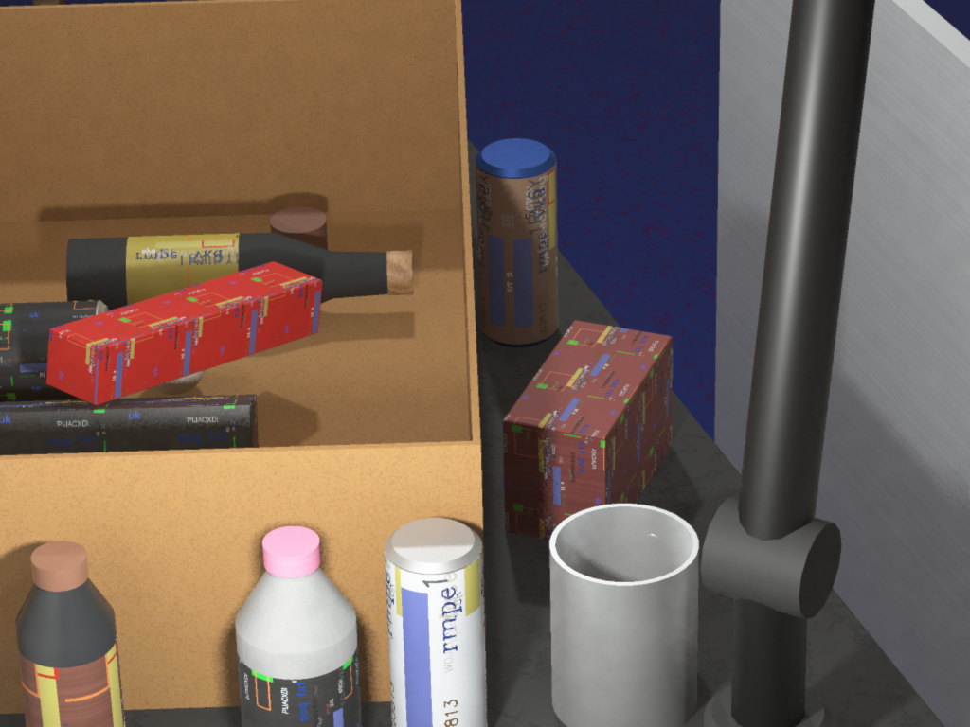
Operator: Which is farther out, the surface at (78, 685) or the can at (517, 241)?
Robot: the can at (517, 241)
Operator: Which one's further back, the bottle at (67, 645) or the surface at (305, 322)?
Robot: the surface at (305, 322)
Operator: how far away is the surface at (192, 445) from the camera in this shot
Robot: approximately 2.08 m
